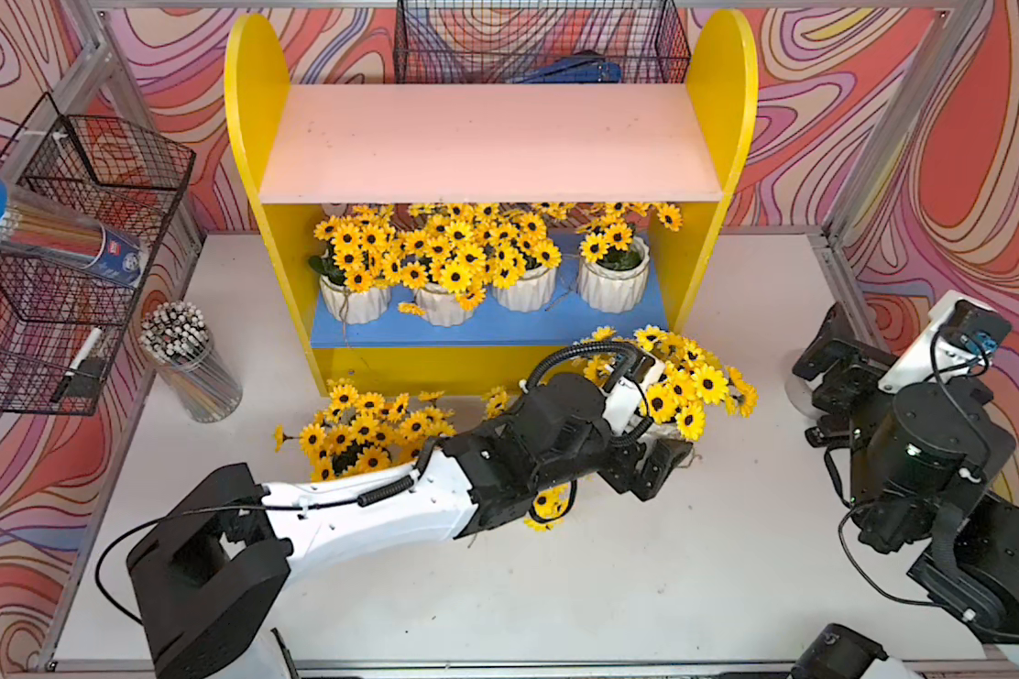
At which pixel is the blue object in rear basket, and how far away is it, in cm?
(586, 68), 90.4 cm
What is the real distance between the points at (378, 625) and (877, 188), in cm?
105.0
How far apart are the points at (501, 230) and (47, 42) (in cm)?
63.2
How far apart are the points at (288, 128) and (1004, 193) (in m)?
0.90
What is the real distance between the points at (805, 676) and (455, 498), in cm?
42.3
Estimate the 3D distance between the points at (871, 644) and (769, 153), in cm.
77.1
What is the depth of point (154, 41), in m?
0.97
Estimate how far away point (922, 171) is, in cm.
104.1
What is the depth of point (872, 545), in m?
0.51
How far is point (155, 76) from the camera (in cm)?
101.5
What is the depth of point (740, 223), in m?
1.27
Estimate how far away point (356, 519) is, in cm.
49.5
